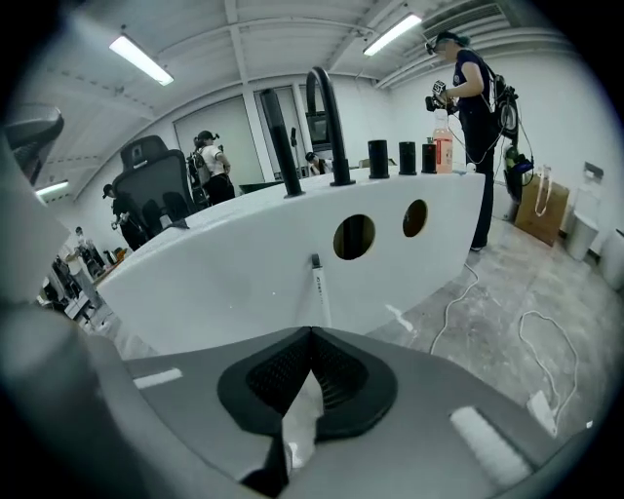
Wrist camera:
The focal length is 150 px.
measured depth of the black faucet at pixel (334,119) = 21.9 cm.
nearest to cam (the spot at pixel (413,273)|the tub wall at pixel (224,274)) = The tub wall at pixel (224,274).
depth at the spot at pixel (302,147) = 270.4 cm.
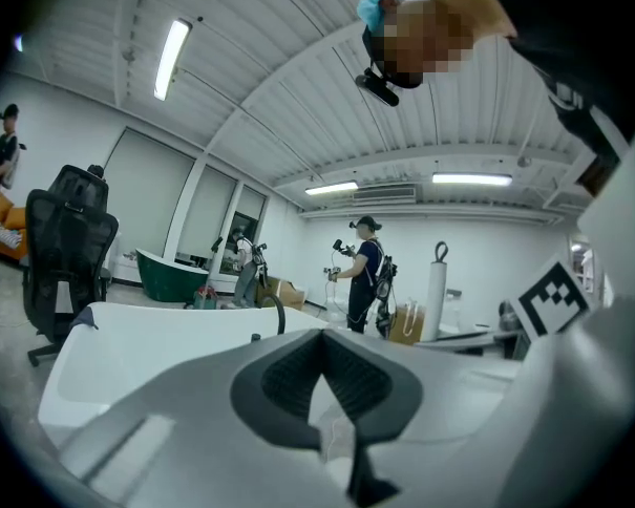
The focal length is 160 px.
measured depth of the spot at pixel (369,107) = 135.1 cm.
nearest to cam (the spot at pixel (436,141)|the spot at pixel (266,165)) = The spot at pixel (436,141).
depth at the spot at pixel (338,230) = 404.8 cm.
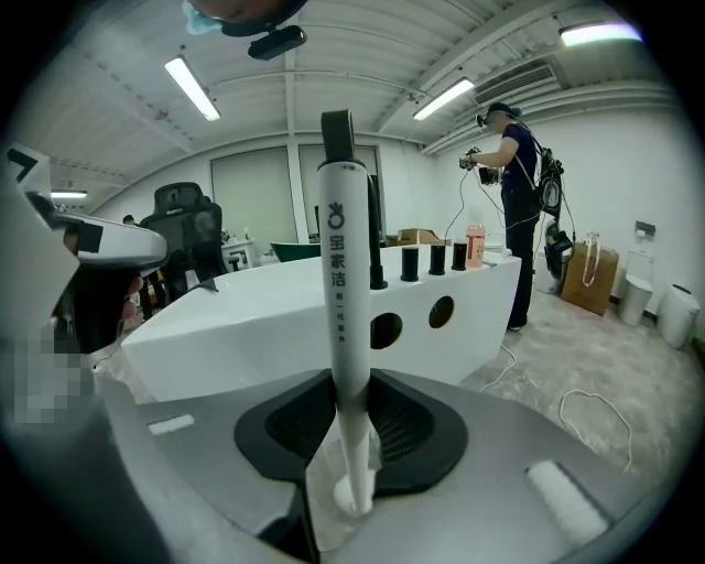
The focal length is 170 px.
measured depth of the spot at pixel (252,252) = 260.3 cm.
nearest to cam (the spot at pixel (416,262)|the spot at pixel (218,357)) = The spot at pixel (218,357).
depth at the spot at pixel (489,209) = 234.3 cm.
